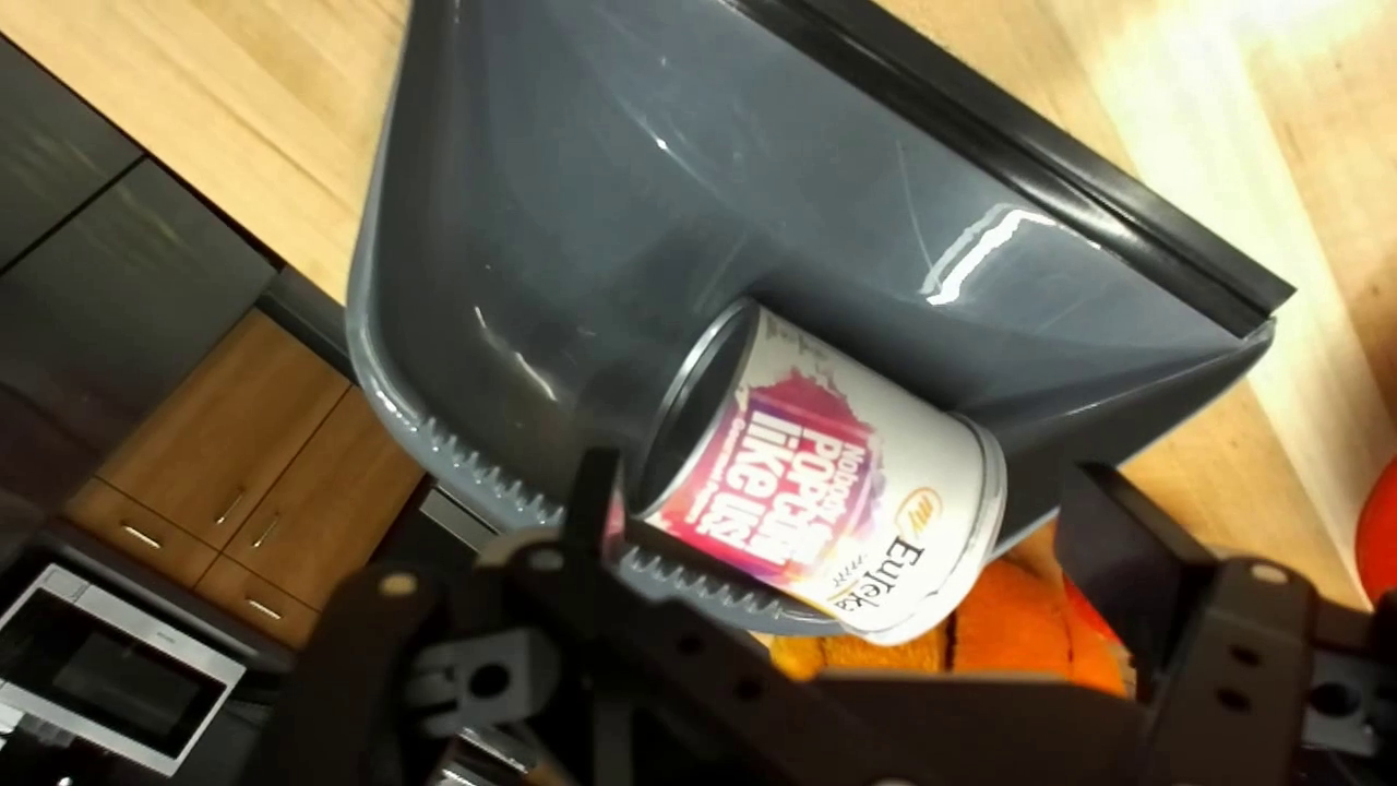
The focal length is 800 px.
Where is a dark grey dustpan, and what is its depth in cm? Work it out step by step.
Location: (667, 156)
Opposite edges: (356, 253), (1288, 287)
Size in pixels = sqrt((1288 - 356)^2 + (287 - 253)^2) = 933 px
Actual size: about 25.1 cm
Distance = focal length * actual size / size in pixels = 800 * 25.1 / 933 = 21.5 cm
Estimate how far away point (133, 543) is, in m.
1.863
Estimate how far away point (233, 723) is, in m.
2.076
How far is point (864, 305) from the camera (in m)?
0.251
